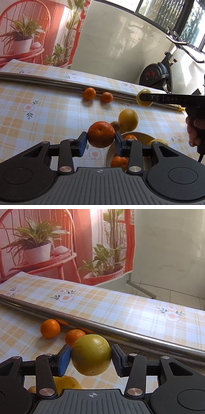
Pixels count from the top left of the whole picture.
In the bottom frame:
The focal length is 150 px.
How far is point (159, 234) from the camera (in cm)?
96.7
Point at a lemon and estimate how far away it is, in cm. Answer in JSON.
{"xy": [90, 354], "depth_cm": 12.2}
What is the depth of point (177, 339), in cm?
25.2
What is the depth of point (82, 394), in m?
0.057
